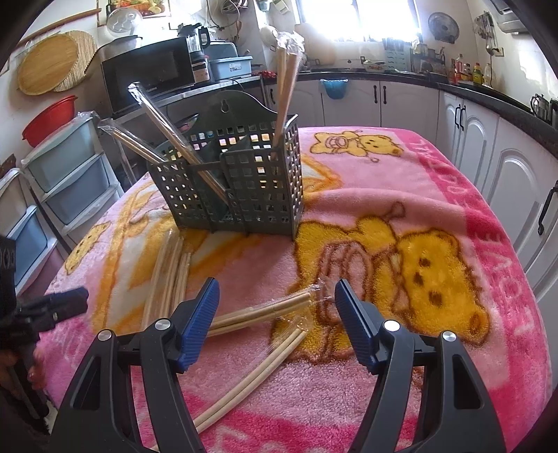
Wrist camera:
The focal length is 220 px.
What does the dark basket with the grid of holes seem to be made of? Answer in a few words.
Molded plastic
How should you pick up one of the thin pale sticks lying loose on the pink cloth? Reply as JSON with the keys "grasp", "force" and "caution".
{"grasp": "close the fingers across the stick's narrow width, near its middle", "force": "light but firm", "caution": "avoid pinching the cloth or nudging the stick beside it"}
Seen from the camera, which is farther off, the spot at 240,335 or the pink cartoon blanket at 435,194? Answer in a sentence.
Of the spot at 240,335 and the pink cartoon blanket at 435,194, the more distant from the viewpoint is the pink cartoon blanket at 435,194.
What's the depth to the dark grid utensil holder at 241,181? I need it in millimeters. Answer in a sentence.
Measured from the camera, the dark grid utensil holder at 241,181 is 205 mm away.
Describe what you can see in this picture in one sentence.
In a kitchen, a pink cloth with yellow cartoon bears covers a surface holding a dark slotted basket of utensils and several loose pale sticks, with black gripper fingers in the foreground.
